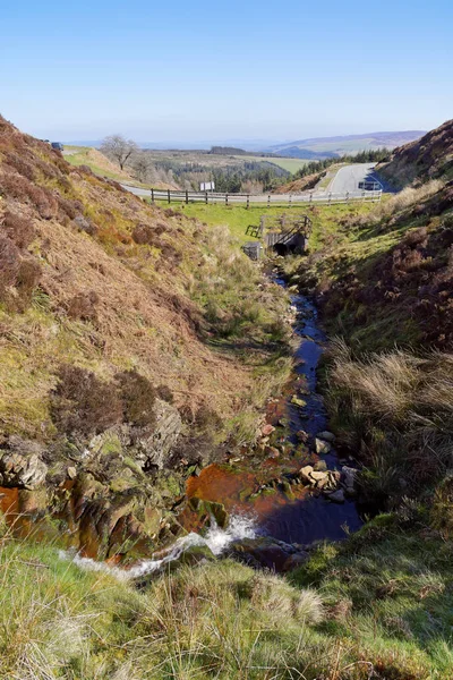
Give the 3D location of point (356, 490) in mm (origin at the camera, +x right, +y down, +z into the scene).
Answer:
(3378, 3909, 9352)

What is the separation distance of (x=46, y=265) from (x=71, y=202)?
6561 mm

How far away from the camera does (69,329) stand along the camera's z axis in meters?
9.71

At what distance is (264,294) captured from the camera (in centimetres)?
2081

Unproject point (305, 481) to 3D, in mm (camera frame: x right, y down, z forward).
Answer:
(2132, 3820, 9727)

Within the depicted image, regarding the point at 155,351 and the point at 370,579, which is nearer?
the point at 370,579

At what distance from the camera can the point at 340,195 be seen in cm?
3866

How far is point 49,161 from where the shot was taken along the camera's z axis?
18.7 metres

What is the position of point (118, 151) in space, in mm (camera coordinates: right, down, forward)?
(-18829, -32827, 62500)

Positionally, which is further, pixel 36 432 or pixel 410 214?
pixel 410 214

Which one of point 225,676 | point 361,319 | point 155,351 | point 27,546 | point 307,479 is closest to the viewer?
point 225,676

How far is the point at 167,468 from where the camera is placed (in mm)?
9570

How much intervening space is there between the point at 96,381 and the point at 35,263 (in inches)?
159

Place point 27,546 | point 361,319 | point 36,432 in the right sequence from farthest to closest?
point 361,319, point 36,432, point 27,546

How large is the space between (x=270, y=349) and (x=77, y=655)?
1354cm

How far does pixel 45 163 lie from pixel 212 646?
771 inches

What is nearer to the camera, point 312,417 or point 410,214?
point 312,417

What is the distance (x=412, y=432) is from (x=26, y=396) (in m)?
8.92

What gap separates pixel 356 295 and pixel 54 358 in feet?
46.9

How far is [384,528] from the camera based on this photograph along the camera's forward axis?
6.80 m

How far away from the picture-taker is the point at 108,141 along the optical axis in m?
63.2

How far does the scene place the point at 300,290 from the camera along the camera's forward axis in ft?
78.4

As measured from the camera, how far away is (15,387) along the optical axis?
752 centimetres
